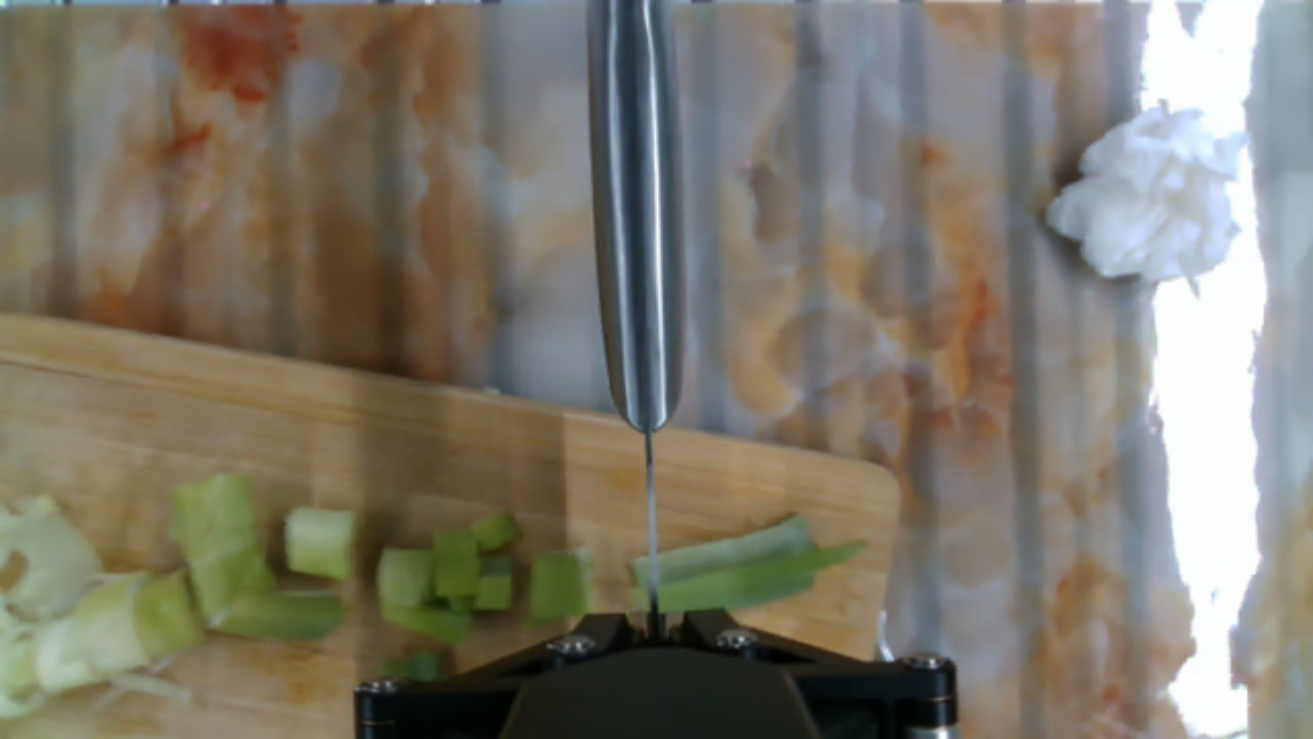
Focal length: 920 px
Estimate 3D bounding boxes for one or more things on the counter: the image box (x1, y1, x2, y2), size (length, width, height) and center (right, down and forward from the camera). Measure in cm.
- crumpled white tissue: [1046, 109, 1247, 281]; [5.8, 5.6, 3.5]; [17.9, -6.2, 34.1] cm

